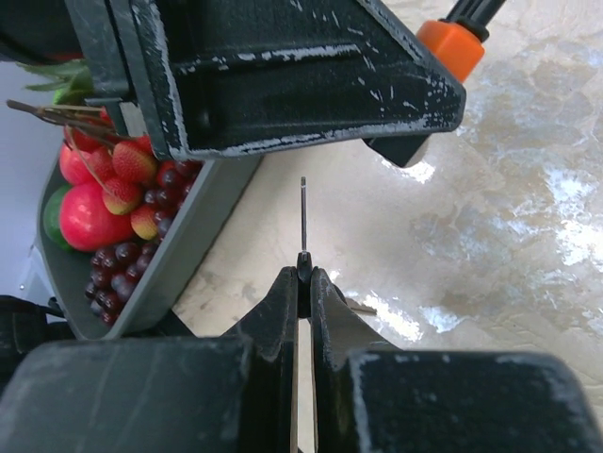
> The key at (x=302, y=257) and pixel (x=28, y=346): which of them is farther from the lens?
Pixel (x=28, y=346) is more distant.
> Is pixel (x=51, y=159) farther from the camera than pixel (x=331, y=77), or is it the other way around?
Pixel (x=51, y=159) sits farther back.
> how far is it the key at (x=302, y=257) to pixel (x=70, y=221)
Somewhere around 33.2 centimetres.
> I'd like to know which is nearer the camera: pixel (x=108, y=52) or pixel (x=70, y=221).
That's pixel (x=108, y=52).
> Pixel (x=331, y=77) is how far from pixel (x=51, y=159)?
The distance is about 59.8 centimetres.
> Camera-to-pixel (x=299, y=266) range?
The camera is 13.8 centimetres from pixel (x=299, y=266).
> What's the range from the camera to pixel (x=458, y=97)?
10.5 centimetres from the camera.
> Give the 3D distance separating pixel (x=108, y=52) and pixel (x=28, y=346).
That's roughly 32.9 centimetres.
